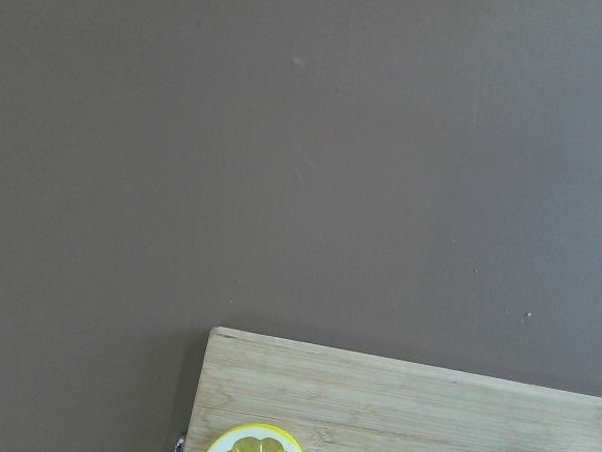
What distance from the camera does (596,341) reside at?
0.309 m

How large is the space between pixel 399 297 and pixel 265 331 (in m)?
0.083

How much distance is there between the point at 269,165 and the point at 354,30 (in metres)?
0.097

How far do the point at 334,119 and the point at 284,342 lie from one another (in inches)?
5.26

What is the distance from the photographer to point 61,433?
26.5 centimetres

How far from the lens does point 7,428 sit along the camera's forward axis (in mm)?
261

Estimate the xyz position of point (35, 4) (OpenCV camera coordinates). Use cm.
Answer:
(-14.5, -12.1, 26.8)

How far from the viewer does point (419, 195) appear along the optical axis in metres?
0.295

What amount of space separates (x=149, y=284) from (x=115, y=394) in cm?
6.4

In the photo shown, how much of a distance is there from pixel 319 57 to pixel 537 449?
0.269 metres

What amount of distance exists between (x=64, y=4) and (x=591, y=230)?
346 mm

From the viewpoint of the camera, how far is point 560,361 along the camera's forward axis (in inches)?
12.00

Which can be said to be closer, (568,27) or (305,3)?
(305,3)

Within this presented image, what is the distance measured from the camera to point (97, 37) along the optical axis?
0.272 metres

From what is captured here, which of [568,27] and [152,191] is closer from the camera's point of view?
[152,191]

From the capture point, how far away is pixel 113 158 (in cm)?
27.2

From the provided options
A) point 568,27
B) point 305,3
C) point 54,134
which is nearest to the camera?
point 54,134

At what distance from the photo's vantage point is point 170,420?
272mm

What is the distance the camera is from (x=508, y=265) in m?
0.302

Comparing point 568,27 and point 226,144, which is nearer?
point 226,144

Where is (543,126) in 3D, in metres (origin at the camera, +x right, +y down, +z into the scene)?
(0.156, -0.064, 0.307)

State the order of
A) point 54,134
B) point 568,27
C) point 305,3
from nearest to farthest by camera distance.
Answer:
point 54,134
point 305,3
point 568,27

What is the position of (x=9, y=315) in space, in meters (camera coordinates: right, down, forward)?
(-0.157, 0.049, 0.263)
